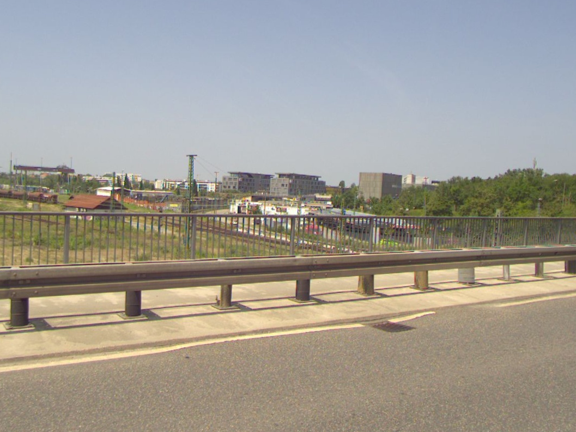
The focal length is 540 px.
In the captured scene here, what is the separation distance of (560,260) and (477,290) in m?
4.56

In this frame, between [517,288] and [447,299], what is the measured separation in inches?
82.3

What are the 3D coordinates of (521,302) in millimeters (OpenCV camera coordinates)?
(3634, 1311, 9238)

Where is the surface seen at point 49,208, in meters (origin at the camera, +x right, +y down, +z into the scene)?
(-3.79, -0.10, 8.07)

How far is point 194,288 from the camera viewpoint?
309 inches

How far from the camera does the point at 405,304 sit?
27.1ft

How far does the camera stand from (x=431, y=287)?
9518 millimetres

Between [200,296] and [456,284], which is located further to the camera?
[456,284]

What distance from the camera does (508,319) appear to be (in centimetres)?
803

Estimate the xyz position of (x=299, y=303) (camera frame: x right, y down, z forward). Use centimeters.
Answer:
(14, 116, 752)

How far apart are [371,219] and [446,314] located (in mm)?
4869

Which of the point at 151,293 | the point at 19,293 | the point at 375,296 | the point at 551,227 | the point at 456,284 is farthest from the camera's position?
the point at 551,227

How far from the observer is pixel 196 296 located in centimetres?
736

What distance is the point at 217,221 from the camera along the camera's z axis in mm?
10177

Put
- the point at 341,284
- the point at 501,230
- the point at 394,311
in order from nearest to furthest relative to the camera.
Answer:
1. the point at 394,311
2. the point at 341,284
3. the point at 501,230

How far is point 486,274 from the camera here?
37.0 ft

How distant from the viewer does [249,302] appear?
7.31m

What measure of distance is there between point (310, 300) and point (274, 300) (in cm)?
55

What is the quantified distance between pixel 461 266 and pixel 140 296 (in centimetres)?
607

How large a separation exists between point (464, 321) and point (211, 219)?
469cm

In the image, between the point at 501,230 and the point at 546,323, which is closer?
the point at 546,323

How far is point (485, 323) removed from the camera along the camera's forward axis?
759cm
